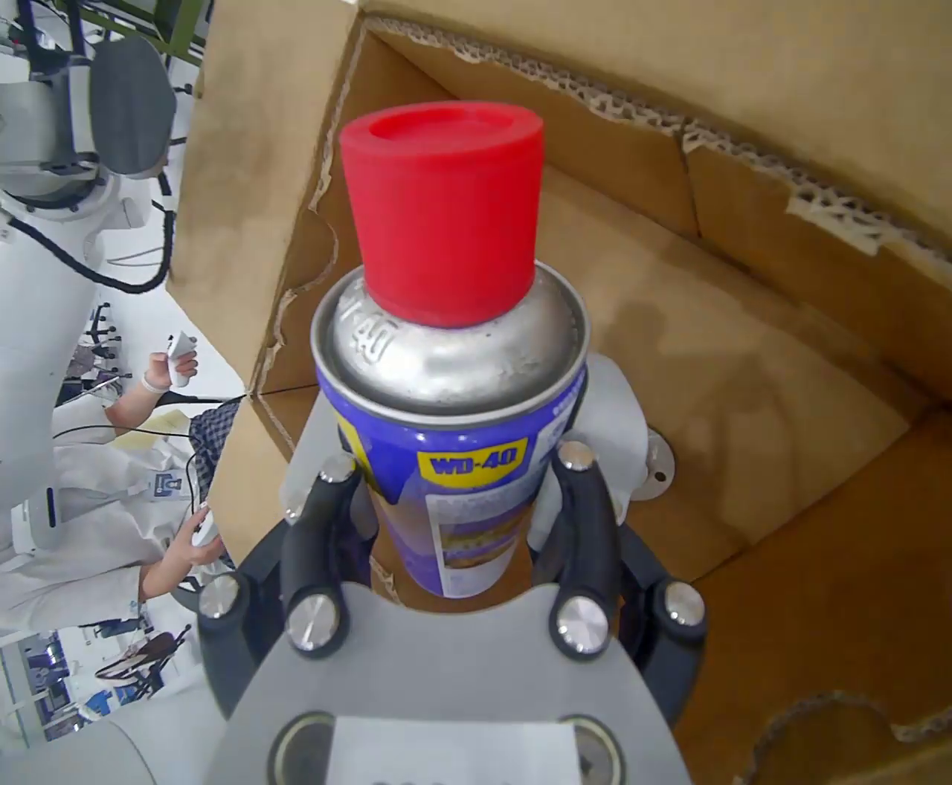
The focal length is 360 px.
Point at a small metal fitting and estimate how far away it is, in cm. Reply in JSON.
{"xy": [659, 466], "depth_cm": 22.7}
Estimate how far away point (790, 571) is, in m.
0.16
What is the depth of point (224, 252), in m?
0.22
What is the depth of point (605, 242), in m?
0.23
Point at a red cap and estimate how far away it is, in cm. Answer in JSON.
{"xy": [441, 215], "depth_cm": 5.5}
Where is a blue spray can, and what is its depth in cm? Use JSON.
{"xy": [461, 418], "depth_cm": 6.6}
